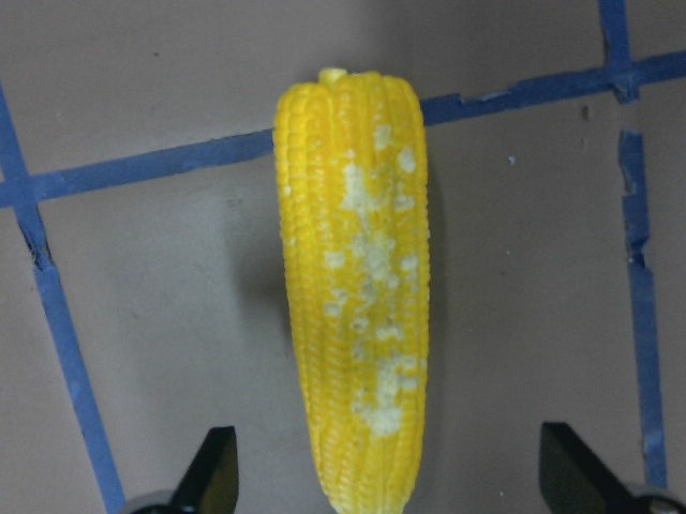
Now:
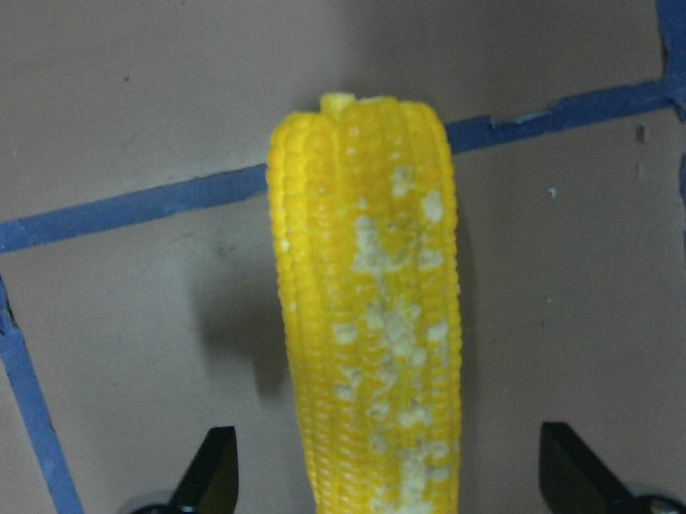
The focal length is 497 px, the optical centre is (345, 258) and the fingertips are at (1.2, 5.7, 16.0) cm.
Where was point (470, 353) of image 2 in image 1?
[440, 296]
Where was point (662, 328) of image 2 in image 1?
[604, 278]
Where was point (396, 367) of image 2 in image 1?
[375, 289]
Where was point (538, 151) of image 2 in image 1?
[500, 125]
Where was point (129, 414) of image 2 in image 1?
[147, 343]
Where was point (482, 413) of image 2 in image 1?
[450, 349]
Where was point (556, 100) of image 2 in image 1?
[515, 82]
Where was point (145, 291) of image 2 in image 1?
[165, 236]
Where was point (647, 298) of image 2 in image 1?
[591, 252]
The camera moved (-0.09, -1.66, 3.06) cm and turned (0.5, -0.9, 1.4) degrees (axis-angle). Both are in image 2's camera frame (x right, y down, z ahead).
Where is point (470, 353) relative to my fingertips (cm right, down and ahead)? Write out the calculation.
In image 1: (440, 296)
Lens distortion: small
Without the rotation = (440, 296) rotated by (-0.5, 0.9, -1.4) degrees = (449, 298)
Disparity in y = 298 - 353 = -55 px
Pixels from centre = 298 - 258 = 40 px
Depth = (focal length * move down - pixels from centre * move ahead) / disparity = (497 * (-1.66) - 40 * 3.06) / (-55) = (-825.02 - 122.4) / (-55) = -947.42 / (-55) = 17.2 cm
Right of the camera = (x - centre x) * depth / focal length = (470 - 345) * 17.2 / 497 = 4.3 cm
Down from the camera = (y - centre y) * depth / focal length = (353 - 258) * 17.2 / 497 = 3.3 cm
From the fingertips = (right, down, depth) - fingertips = (4.3, 3.3, 17.2) - (1.2, 5.7, 16.0) = (3.1, -2.4, 1.2) cm
Between the fingers? no
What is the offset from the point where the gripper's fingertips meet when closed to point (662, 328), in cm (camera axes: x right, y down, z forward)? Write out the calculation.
In image 1: (604, 278)
Lens distortion: small
Without the rotation = (604, 278) rotated by (-0.5, 0.9, -1.4) degrees = (615, 276)
Disparity in y = 276 - 328 = -52 px
Pixels from centre = 276 - 258 = 18 px
Depth = (focal length * move down - pixels from centre * move ahead) / disparity = (497 * (-1.66) - 18 * 3.06) / (-52) = (-825.02 - 55.08) / (-52) = -880.1 / (-52) = 16.9 cm
Right of the camera = (x - centre x) * depth / focal length = (662 - 345) * 16.9 / 497 = 10.8 cm
Down from the camera = (y - centre y) * depth / focal length = (328 - 258) * 16.9 / 497 = 2.4 cm
From the fingertips = (right, down, depth) - fingertips = (10.8, 2.4, 16.9) - (1.2, 5.7, 16.0) = (9.6, -3.3, 0.9) cm
Between the fingers? no
